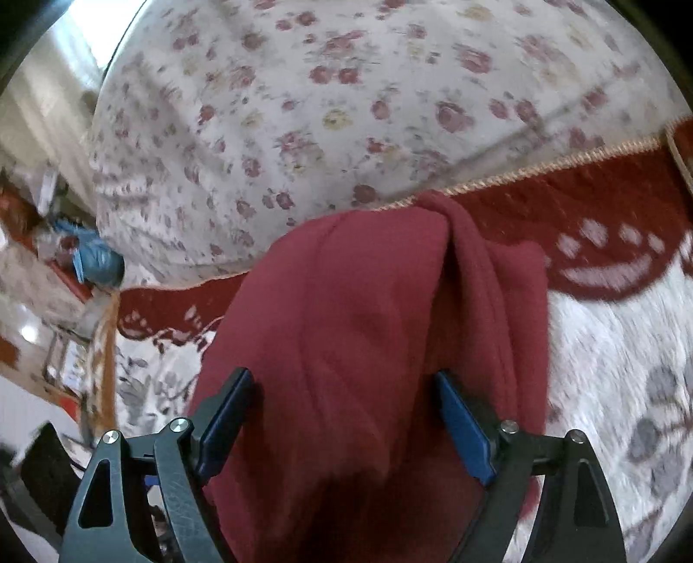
Locate the garment with one point. Answer 'can't see it' if you can't see it.
Answer: (346, 338)
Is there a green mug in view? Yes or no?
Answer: No.
